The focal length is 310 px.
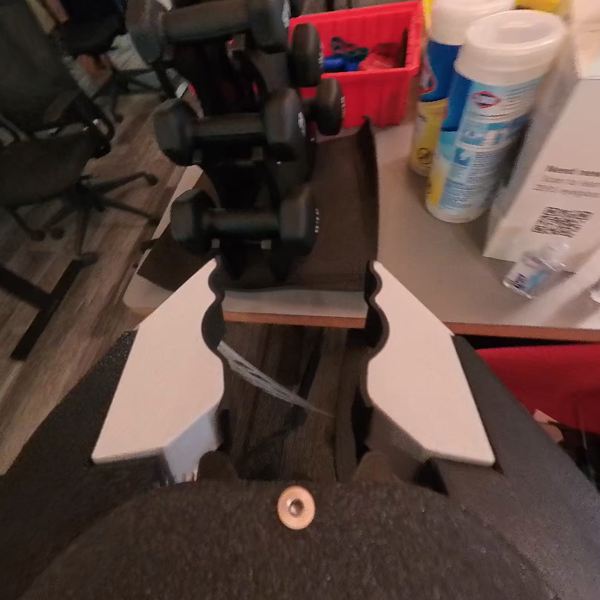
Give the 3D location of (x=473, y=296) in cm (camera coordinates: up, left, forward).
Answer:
(0.6, -21.3, 38.4)

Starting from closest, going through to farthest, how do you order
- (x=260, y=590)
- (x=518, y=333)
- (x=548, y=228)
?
1. (x=260, y=590)
2. (x=548, y=228)
3. (x=518, y=333)

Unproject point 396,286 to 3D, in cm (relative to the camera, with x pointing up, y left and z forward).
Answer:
(0.6, -3.5, 11.3)

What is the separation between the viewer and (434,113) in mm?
410

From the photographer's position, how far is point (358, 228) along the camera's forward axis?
456mm

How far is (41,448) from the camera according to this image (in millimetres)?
62

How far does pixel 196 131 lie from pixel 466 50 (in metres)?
0.276

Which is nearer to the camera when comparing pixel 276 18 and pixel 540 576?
pixel 540 576

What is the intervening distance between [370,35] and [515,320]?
66.9cm

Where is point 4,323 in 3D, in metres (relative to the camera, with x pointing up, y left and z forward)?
(-0.110, 1.486, 1.562)

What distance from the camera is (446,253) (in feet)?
1.376

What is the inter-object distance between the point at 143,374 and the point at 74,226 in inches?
89.58

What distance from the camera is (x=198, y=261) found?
47.6 cm

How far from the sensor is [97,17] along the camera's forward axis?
6.963ft

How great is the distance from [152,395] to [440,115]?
0.483 meters

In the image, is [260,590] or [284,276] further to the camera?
[284,276]

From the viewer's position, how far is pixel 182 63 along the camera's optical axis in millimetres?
295

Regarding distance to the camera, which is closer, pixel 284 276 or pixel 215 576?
pixel 215 576

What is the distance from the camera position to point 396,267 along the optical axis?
1.391 feet

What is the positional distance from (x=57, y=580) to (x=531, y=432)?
0.085 meters

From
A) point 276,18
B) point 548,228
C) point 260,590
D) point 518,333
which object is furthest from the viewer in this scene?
point 518,333

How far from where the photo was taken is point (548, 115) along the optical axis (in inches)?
10.72

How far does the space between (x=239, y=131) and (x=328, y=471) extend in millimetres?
993
